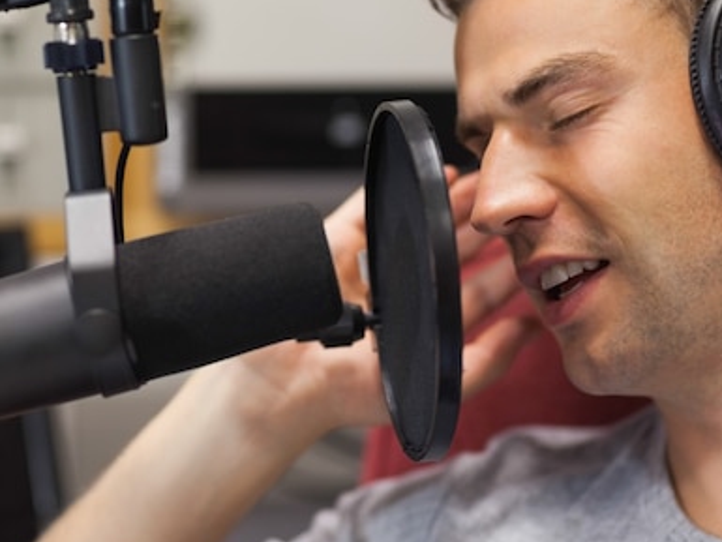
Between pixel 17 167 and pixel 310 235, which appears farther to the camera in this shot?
pixel 17 167

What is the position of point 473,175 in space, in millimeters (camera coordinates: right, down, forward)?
(96, -81, 1253)

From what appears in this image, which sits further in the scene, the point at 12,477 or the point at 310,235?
the point at 12,477

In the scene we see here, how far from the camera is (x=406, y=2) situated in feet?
5.81

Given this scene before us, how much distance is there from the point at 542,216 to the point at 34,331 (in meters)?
0.46

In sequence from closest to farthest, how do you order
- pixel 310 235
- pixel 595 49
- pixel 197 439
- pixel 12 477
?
pixel 310 235, pixel 595 49, pixel 197 439, pixel 12 477

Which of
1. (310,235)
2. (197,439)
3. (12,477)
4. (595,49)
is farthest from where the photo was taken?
(12,477)

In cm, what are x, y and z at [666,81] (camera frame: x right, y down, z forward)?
(22, -13, 104)

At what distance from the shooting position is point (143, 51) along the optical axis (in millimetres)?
718

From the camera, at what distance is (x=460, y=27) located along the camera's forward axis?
1.15m

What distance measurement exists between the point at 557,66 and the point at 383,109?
0.23 m

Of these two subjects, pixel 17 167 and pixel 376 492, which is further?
pixel 17 167

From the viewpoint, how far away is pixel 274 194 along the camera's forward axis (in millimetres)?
1766

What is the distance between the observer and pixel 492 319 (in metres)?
1.43

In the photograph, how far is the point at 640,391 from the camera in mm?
1104

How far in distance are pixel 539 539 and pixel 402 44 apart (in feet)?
2.45

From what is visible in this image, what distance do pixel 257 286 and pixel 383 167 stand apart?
196 millimetres

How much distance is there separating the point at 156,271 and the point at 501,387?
0.75 metres

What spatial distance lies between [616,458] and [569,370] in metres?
0.18

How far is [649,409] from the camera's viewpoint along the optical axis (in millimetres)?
1331

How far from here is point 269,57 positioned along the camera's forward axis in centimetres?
175

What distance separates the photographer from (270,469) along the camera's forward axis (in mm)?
1269

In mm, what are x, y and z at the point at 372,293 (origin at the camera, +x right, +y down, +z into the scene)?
(7, 14, 939)
